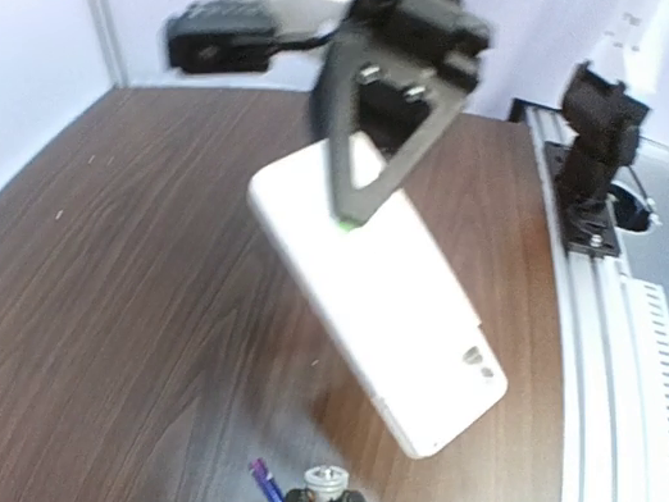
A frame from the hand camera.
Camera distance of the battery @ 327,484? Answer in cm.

8.4 cm

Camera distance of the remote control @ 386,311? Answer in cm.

16.6 cm

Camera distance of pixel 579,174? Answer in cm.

41.3 cm

